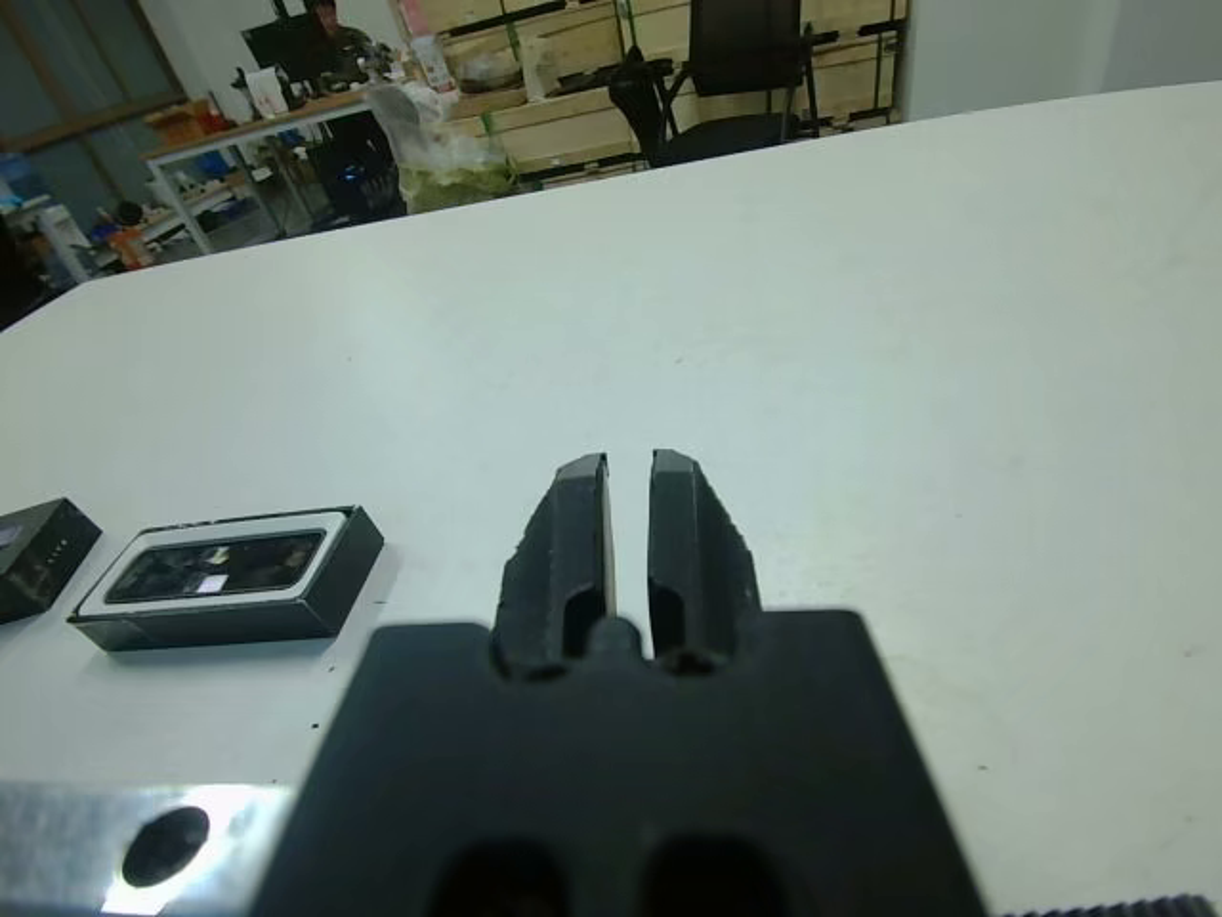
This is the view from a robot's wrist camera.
Q: What is the longest dimension of the box seen at 230,608? Roughly is fine. Tell me briefly.
A: Roughly 4 inches at its longest.
Q: How far off is the box seen at 230,608 from whoever took this picture? Roughly is fine. Answer in a sentence.
A: It's roughly 8 inches from the lens.
